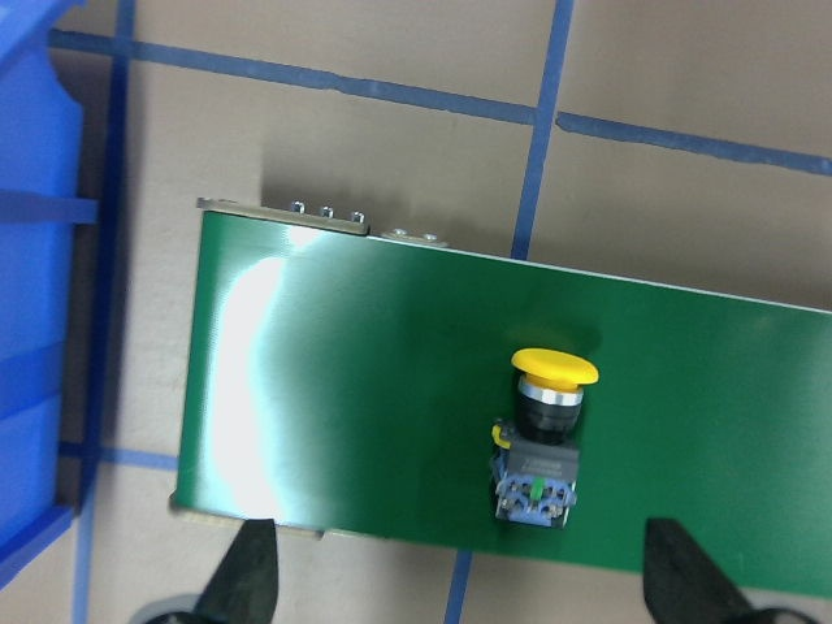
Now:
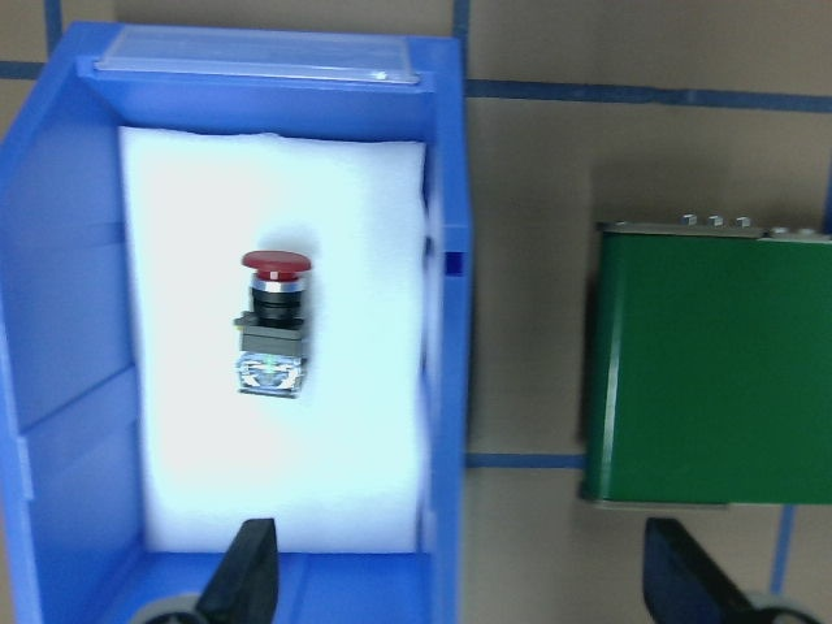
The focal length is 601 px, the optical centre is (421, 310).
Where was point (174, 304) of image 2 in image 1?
out of view
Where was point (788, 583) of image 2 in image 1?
out of view
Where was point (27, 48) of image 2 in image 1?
out of view
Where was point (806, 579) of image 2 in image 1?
out of view
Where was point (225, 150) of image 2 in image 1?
out of view
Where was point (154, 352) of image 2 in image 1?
out of view
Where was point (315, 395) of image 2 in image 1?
out of view
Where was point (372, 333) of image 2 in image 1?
out of view
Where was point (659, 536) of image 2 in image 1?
on the gripper
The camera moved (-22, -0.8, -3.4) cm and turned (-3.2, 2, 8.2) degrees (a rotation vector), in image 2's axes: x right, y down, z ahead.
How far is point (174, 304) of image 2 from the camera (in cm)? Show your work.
In image 1: out of view, so can't triangulate
Depth by eye ~ 36.3 cm
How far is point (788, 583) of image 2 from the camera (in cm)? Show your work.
In image 1: out of view, so can't triangulate
Depth by eye ~ 43.7 cm
